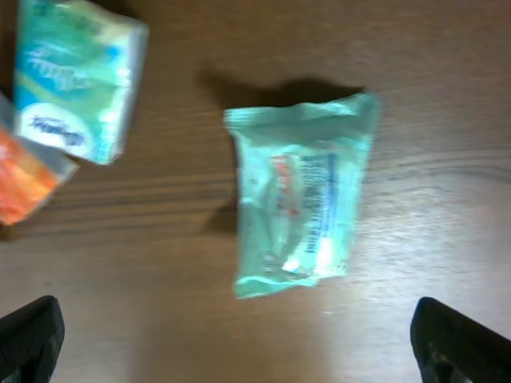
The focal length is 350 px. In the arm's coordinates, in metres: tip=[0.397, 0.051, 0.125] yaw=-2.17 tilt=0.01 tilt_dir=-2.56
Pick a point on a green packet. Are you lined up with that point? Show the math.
Green packet: at (305, 142)
Spot straight below the gripper: (230, 157)
Gap right in the picture ≈ 0.039 m
Gap up in the picture ≈ 0.018 m
Picture right, in the arm's axes = (cos(yaw), sin(yaw)) = (cos(-2.17), sin(-2.17)) = (-0.564, -0.826)
Picture up, in the arm's axes = (-sin(yaw), cos(yaw)) = (0.826, -0.564)
Move = gap right × picture right + gap up × picture up = 0.039 × (-0.564, -0.826) + 0.018 × (0.826, -0.564) = (-0.007, -0.042) m
New position = tip + move = (0.397, 0.051) + (-0.007, -0.042) = (0.390, 0.009) m
Length of the move = √((-0.007)² + (-0.042)²) = 0.043 m
Lined up (within 0.02 m)? 0.043 ≥ 0.02, so no
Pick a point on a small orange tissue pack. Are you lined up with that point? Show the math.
Small orange tissue pack: at (6, 170)
Spot straight below the gripper: (230, 157)
Gap right in the picture ≈ -0.123 m
Gap up in the picture ≈ 0.002 m
Picture right, in the arm's axes = (cos(yaw), sin(yaw)) = (cos(-2.17), sin(-2.17)) = (-0.564, -0.826)
Picture up, in the arm's axes = (-sin(yaw), cos(yaw)) = (0.826, -0.564)
Move = gap right × picture right + gap up × picture up = -0.123 × (-0.564, -0.826) + 0.002 × (0.826, -0.564) = (0.071, 0.100) m
New position = tip + move = (0.397, 0.051) + (0.071, 0.100) = (0.468, 0.151) m
Length of the move = √(0.071² + 0.100²) = 0.123 m
Lined up (within 0.02 m)? 0.123 ≥ 0.02, so no
